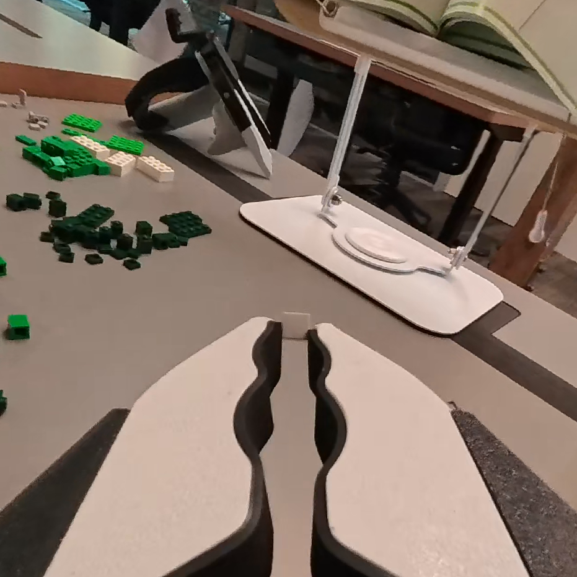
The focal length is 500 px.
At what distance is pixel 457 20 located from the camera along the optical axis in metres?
0.350

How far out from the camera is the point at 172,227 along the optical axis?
0.394 metres

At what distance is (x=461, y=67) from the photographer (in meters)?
0.371

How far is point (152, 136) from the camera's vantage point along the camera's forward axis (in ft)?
1.947

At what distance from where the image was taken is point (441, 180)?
3.923 meters

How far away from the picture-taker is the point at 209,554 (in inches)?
2.48

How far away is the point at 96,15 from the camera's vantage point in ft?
11.601

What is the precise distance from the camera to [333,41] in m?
0.421

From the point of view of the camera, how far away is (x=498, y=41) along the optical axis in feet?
1.182
